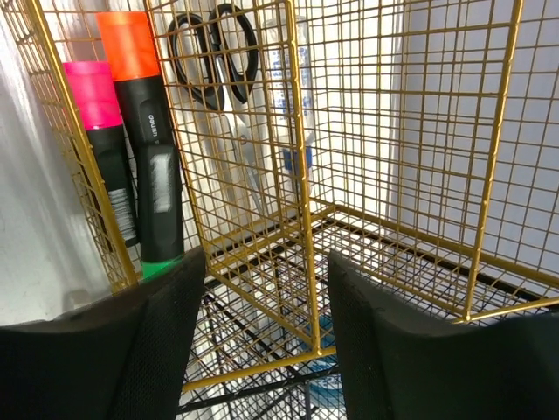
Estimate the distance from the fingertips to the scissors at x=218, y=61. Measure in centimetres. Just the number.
13.5
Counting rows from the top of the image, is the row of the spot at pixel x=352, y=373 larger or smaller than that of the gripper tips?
larger
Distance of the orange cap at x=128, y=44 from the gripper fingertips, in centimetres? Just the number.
12.9
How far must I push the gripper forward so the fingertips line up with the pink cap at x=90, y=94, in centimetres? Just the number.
7.5
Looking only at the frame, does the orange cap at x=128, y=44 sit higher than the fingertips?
yes
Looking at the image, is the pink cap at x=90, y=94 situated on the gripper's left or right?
left
